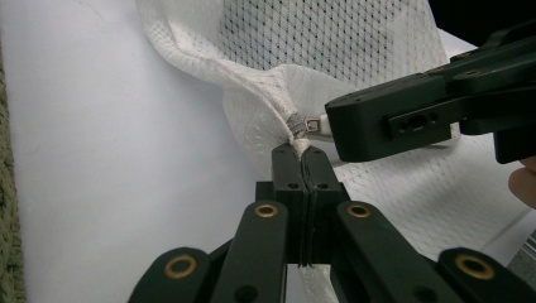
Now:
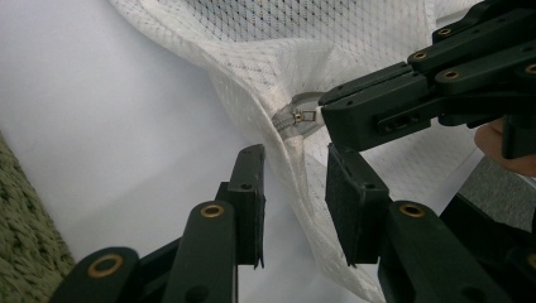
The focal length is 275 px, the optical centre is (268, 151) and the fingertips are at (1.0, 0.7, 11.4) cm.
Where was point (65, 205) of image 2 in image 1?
[41, 212]
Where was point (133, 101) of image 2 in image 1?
[147, 124]
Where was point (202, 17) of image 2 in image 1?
[225, 56]
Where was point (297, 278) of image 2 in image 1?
out of view
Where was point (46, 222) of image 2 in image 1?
[10, 224]
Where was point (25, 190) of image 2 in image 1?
[5, 185]
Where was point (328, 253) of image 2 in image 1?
out of view
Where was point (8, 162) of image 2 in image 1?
[0, 155]
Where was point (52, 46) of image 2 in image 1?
[88, 71]
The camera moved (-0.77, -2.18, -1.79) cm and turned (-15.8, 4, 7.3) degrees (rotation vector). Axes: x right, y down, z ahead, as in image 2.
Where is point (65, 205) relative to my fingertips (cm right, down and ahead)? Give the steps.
Match in image 1: (41, 212)
Lens distortion: small
Corrected for the turn = (41, 212) rotated by (15.8, -4, -7.3) degrees = (22, 167)
Disparity in x = 22 − 65 = -43 px
Pixels from centre = 22 − 268 = -246 px
Depth = (focal length × move right − pixels from centre × move ahead) / disparity = (275 × (-0.77) − (-246) × (-1.79)) / (-43) = (-211.75 − 440.34) / (-43) = -652.09 / (-43) = 15.2 cm
Right of the camera ≈ -11.4 cm
Down from the camera ≈ 3.0 cm
From the fingertips = (right, down, depth) − fingertips = (-11.4, 3.0, 15.2) − (1.0, 0.7, 11.4) = (-12.4, 2.3, 3.8) cm
Between the fingers? no
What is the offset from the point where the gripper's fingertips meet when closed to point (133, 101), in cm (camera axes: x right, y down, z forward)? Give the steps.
Match in image 1: (147, 124)
Lens distortion: small
Corrected for the turn = (147, 124) rotated by (15.8, -4, -7.3) degrees = (107, 60)
Disparity in y = 60 − 101 = -41 px
Pixels from centre = 60 − 151 = -91 px
Depth = (focal length × move down − pixels from centre × move ahead) / disparity = (275 × (-2.18) − (-91) × (-1.79)) / (-41) = (-599.5 − 162.89) / (-41) = -762.39 / (-41) = 18.6 cm
Right of the camera = (x − centre x) × depth / focal length = (133 − 268) × 18.6 / 275 = -9.1 cm
Down from the camera = (y − centre y) × depth / focal length = (101 − 151) × 18.6 / 275 = -3.4 cm
From the fingertips = (right, down, depth) − fingertips = (-9.1, -3.4, 18.6) − (1.0, 0.7, 11.4) = (-10.1, -4.1, 7.2) cm
Between the fingers? no
